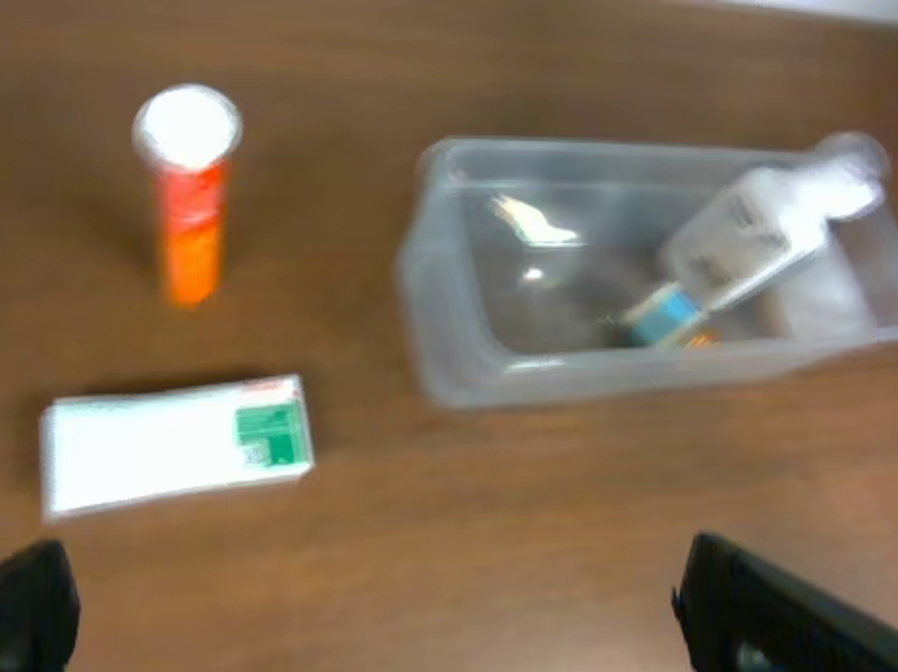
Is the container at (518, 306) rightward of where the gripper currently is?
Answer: yes
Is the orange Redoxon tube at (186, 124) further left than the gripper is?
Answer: yes
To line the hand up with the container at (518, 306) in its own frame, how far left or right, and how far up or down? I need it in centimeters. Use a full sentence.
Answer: To line the gripper up with the container at (518, 306) in its own frame, it should move 9.1 cm right and 8.9 cm down.
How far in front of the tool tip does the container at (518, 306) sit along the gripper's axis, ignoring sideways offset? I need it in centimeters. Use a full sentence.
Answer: The forward distance from the fingertips along the gripper's axis to the container at (518, 306) is 32.5 cm.
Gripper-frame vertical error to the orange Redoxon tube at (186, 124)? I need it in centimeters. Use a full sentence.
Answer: The gripper's vertical error to the orange Redoxon tube at (186, 124), expressed in its own frame, is 4.3 cm up.
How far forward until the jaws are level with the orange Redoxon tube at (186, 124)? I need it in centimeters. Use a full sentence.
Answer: The approach-axis offset between the TCP and the orange Redoxon tube at (186, 124) is 19.4 cm.
